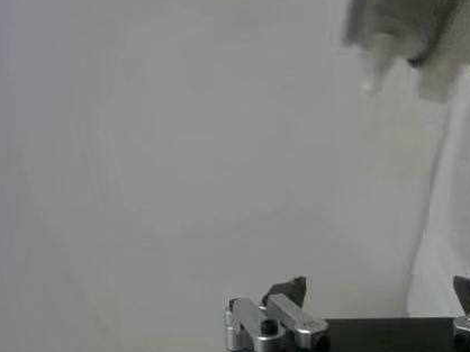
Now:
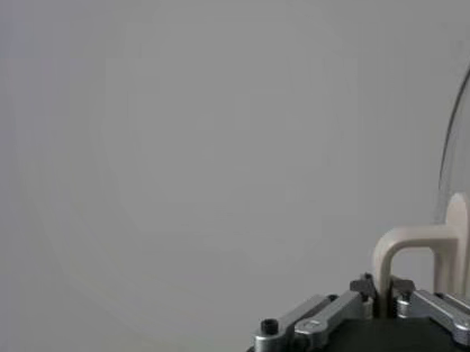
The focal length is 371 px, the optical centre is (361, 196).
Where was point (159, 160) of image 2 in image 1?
out of view
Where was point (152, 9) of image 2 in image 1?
out of view
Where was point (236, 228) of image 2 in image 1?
[32, 138]
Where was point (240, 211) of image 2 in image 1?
[40, 121]
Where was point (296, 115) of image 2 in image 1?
[120, 39]
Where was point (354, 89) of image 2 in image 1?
[183, 30]
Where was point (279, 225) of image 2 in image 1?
[83, 144]
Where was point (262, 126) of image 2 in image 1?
[81, 40]
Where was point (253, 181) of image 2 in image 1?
[61, 93]
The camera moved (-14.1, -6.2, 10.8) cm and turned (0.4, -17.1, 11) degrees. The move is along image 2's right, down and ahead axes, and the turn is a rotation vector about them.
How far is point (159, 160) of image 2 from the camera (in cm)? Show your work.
In image 1: out of view, so can't triangulate
Depth ≈ 65.9 cm
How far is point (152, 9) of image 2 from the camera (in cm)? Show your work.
In image 1: out of view, so can't triangulate
Depth ≈ 59.9 cm
